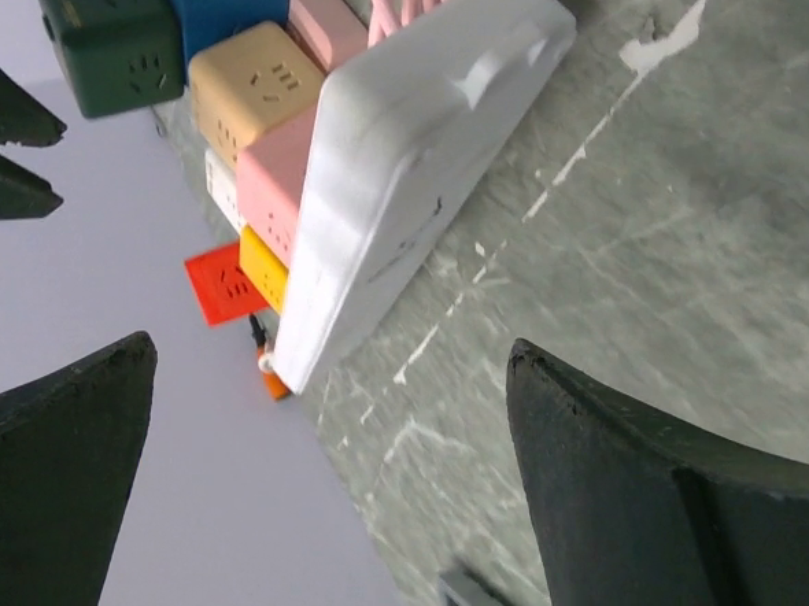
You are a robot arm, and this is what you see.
1. If the photo were rotated 180 degrees, would the tan cube located at <252, 77> be to the right or left of the green cube located at <107, 15>?
left
2. If a robot misplaced the tan cube located at <252, 77> onto the green cube located at <107, 15>'s location, which direction in the image fixes it, right or left?
right
